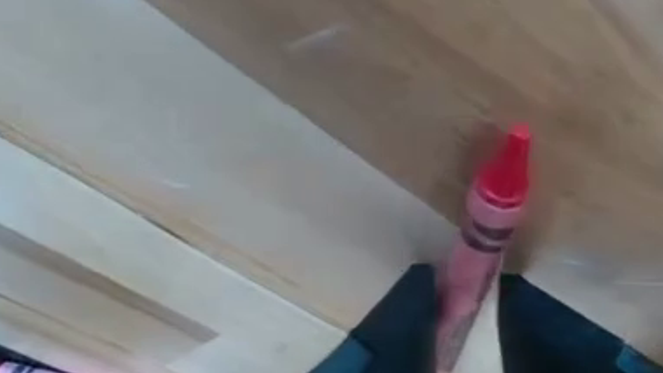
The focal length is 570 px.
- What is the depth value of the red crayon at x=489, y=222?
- 8.6 centimeters or so.
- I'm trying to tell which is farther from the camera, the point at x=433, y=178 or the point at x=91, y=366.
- The point at x=91, y=366 is further away.
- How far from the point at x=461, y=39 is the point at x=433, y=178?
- My estimate is 2.6 centimeters.
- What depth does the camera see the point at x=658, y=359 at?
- 10.7 centimeters from the camera.
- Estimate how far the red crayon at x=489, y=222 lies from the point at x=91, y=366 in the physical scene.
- That's roughly 16.2 centimeters.
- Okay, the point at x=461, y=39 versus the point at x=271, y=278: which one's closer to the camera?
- The point at x=461, y=39 is nearer the lens.
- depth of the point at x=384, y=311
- Its depth is about 8.4 centimeters.
